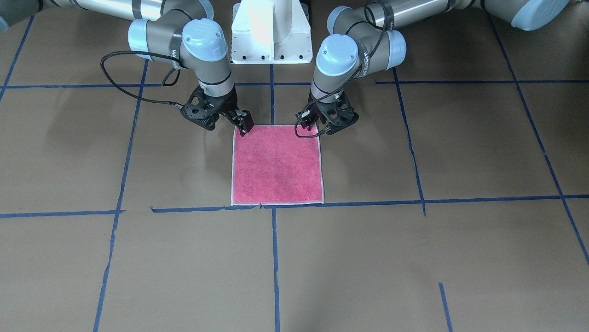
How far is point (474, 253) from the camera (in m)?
0.81
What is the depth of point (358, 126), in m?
0.94
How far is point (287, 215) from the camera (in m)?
0.82
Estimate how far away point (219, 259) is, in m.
0.77
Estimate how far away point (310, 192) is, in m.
0.85
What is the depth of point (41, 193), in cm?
82.0
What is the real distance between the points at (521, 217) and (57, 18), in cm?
154.5
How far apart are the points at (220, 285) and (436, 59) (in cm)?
96.3
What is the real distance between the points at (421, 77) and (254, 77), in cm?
53.9
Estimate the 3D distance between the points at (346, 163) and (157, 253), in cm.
53.8
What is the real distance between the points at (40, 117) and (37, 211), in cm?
28.6
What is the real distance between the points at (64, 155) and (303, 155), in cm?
65.3
